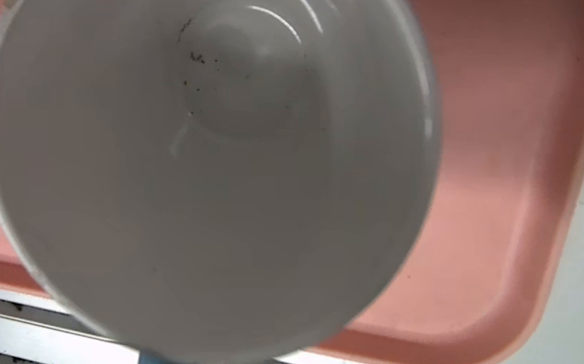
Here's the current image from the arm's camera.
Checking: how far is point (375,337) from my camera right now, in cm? 21 cm
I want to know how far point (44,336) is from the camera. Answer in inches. 9 in
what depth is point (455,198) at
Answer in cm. 19 cm
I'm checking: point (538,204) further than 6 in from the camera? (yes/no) yes
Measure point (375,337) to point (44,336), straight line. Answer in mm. 152 mm
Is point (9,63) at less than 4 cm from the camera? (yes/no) no
